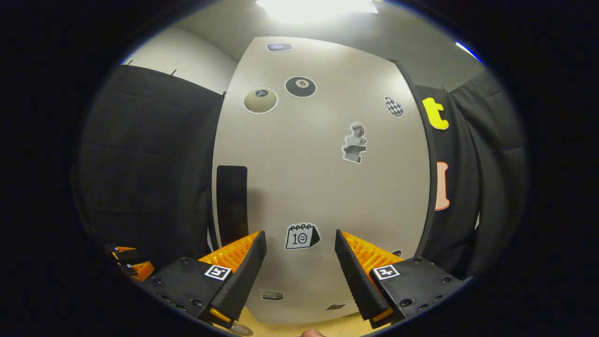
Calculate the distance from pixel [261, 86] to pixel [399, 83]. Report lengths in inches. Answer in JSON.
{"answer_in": 11.4}
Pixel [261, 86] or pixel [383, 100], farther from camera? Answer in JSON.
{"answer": "pixel [383, 100]"}
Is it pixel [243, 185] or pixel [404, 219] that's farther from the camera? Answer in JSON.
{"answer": "pixel [404, 219]"}
